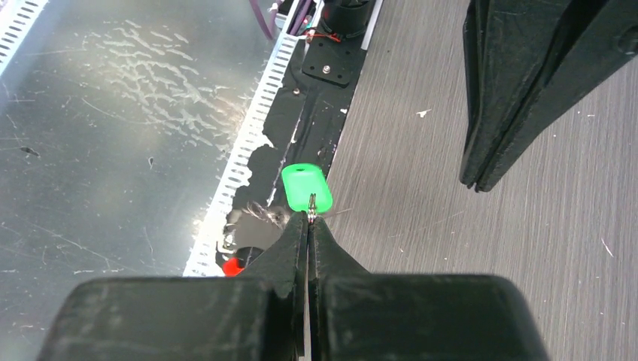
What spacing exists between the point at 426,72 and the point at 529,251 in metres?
0.277

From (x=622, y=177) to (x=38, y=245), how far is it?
76.0cm

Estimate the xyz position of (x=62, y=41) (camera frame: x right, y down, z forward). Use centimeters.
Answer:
(-35.6, -20.1, 45.2)

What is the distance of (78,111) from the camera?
0.428 meters

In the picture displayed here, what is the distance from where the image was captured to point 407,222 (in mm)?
415

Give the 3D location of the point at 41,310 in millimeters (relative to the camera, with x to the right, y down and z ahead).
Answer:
(-315, 146, 371)

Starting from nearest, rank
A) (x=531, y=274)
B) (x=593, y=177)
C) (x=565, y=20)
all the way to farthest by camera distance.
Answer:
(x=565, y=20) < (x=531, y=274) < (x=593, y=177)

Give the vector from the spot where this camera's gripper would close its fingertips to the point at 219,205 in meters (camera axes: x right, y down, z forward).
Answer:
(-0.117, 0.009, 0.258)

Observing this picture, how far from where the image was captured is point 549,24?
0.289 feet

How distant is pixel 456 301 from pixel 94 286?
1.50 inches

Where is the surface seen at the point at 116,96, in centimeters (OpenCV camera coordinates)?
(-26.8, -11.9, 43.6)

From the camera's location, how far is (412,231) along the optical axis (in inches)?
16.22

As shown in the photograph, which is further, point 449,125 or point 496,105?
point 449,125

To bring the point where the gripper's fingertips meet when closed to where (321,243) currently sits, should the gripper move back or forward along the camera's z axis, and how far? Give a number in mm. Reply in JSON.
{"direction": "back", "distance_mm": 43}

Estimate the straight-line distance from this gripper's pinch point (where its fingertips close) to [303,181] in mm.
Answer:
26

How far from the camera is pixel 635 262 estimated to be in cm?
41.4

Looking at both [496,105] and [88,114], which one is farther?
[88,114]

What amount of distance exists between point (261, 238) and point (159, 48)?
305 millimetres

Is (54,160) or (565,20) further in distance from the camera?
(54,160)

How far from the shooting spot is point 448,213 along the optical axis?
0.419 m

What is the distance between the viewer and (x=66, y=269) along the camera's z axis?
382 mm

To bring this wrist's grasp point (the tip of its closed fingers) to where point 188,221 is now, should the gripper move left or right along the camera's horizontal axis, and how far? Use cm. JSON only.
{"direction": "left", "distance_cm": 15.4}

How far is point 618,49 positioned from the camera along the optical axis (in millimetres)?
88

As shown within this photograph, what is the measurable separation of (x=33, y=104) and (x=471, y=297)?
1.865 ft

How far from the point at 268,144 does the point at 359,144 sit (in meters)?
0.121

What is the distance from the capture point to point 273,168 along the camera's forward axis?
42.2 cm

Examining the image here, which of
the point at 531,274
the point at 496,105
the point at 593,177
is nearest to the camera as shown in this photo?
the point at 496,105
